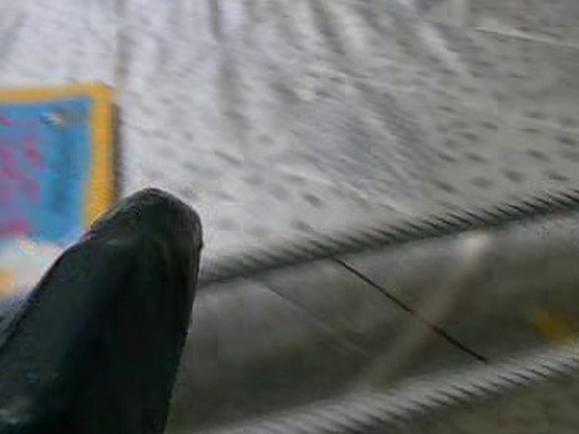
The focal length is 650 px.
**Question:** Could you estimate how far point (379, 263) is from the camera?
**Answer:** 10.5 inches.

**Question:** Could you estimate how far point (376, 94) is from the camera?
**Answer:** 14.3 inches.

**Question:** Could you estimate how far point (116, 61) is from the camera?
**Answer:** 16.4 inches.

